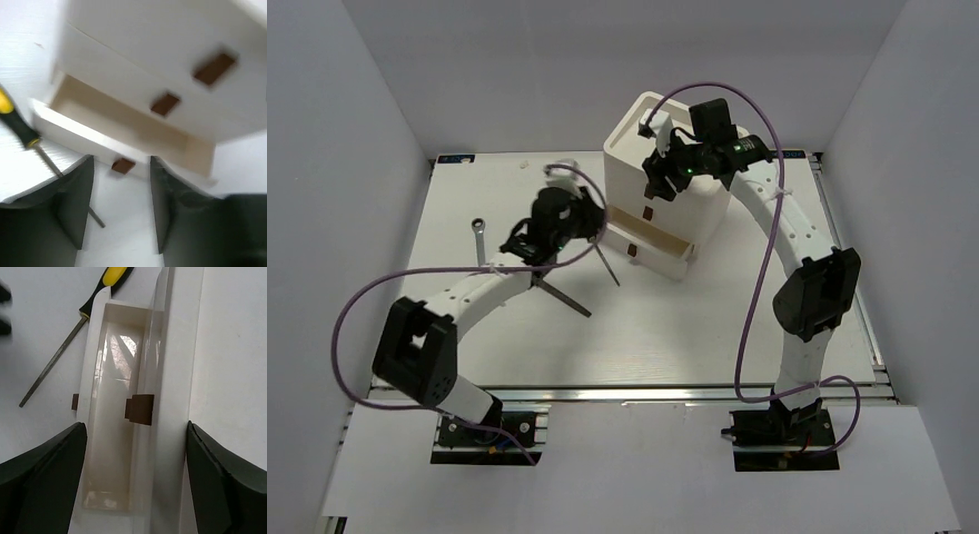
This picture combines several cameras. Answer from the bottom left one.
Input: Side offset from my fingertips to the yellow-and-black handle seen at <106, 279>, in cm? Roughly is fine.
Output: left: 5 cm
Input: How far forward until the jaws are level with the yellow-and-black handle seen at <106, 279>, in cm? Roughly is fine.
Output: 27 cm
